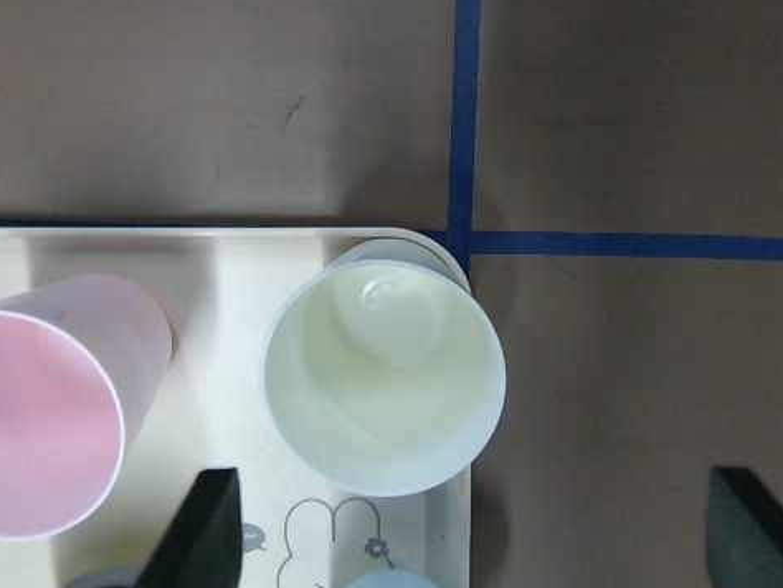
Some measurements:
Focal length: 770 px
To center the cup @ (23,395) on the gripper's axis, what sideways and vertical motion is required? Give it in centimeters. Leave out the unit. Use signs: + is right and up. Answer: -16.9, -3.1
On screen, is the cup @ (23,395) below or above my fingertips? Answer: above
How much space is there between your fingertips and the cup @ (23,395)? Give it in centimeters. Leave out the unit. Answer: 21.8
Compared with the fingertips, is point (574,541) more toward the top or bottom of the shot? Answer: bottom
